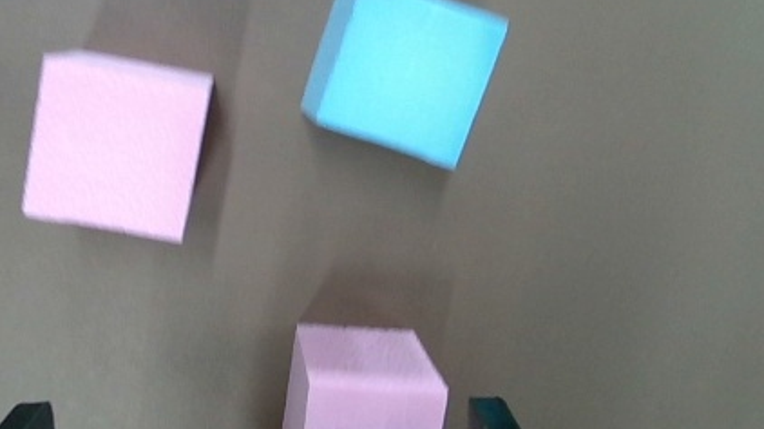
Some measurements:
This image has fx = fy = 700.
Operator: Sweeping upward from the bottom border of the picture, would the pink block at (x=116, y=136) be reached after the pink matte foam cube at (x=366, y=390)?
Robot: yes
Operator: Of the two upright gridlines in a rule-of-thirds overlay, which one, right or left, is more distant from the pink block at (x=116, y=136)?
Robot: right
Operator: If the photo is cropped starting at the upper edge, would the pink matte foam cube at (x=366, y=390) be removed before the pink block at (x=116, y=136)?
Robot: no
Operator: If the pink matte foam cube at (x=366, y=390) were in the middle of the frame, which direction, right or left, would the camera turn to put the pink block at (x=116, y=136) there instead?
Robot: left
